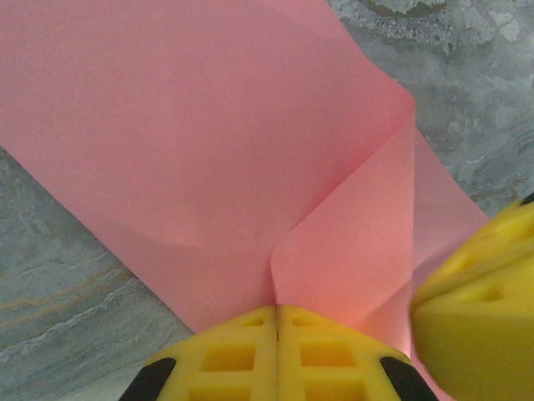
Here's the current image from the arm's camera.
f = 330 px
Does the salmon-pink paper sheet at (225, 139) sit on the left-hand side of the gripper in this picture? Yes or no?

yes

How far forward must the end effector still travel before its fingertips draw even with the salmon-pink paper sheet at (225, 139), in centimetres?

2.2 cm

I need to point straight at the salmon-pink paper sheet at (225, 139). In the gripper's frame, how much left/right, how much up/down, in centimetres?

left: 1.4 cm; up: 4.7 cm

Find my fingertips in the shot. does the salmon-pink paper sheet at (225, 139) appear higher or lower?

higher

